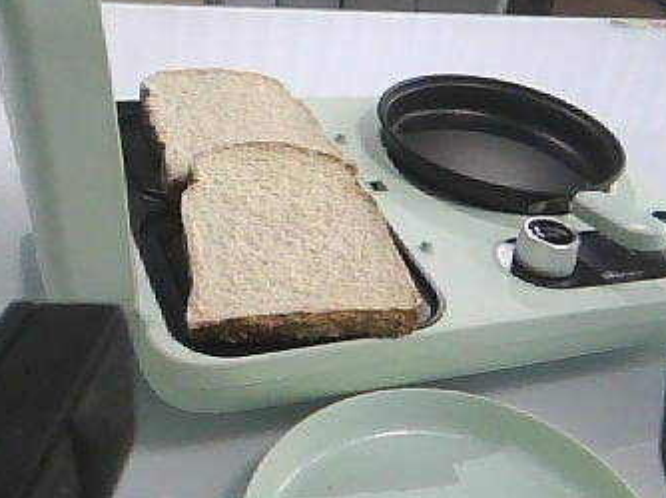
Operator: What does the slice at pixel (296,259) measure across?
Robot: Around 4.0 inches.
